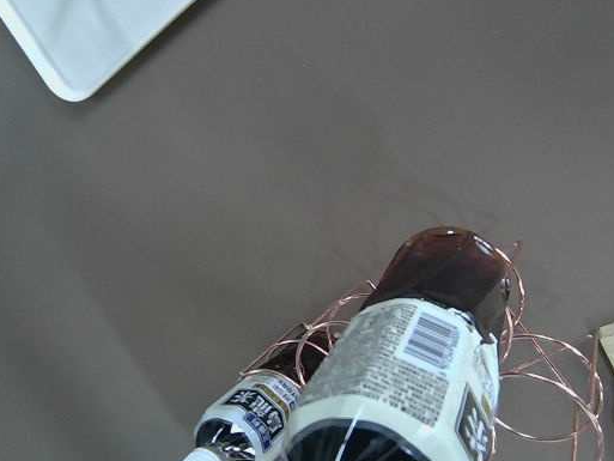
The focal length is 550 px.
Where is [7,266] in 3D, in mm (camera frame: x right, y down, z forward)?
(-348, 42, 630)

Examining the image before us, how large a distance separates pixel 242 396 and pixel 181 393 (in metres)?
0.244

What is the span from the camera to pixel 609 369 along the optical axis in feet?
1.542

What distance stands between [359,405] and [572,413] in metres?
0.406

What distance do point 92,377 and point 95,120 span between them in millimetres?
308

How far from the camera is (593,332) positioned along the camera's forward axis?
46.4 centimetres

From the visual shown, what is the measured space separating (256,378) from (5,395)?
463 mm

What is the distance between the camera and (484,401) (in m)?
0.184

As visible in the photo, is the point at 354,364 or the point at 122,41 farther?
the point at 122,41

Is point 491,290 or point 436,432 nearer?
point 436,432

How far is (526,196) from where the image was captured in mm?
446

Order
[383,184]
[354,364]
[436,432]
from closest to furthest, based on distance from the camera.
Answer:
[436,432] → [354,364] → [383,184]

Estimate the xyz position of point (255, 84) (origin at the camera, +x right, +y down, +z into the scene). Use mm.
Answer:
(-45, -126, 479)

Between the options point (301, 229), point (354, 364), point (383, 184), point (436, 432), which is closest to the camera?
point (436, 432)

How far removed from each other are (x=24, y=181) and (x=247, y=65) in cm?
28.9

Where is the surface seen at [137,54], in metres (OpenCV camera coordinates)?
(-0.155, -0.160, 0.501)

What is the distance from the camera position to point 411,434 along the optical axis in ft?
0.516

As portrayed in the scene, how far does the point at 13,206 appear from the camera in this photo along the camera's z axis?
0.600 m

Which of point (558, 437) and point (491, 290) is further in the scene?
point (558, 437)

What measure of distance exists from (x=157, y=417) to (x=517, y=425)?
1.279 feet

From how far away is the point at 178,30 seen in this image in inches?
19.00

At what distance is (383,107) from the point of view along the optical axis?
0.455m

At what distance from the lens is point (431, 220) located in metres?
0.474
